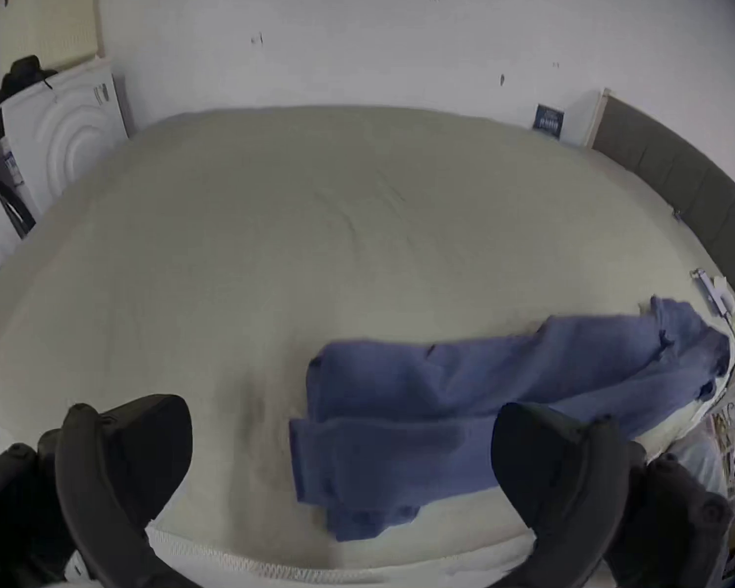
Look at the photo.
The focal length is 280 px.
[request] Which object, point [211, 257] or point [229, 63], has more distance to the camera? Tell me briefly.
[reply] Farther: point [229, 63]
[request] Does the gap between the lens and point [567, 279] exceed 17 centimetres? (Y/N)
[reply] Y.
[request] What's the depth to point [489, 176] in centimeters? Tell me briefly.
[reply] 50.8 centimetres or so.
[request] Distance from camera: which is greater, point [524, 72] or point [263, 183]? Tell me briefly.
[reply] Probably point [524, 72].
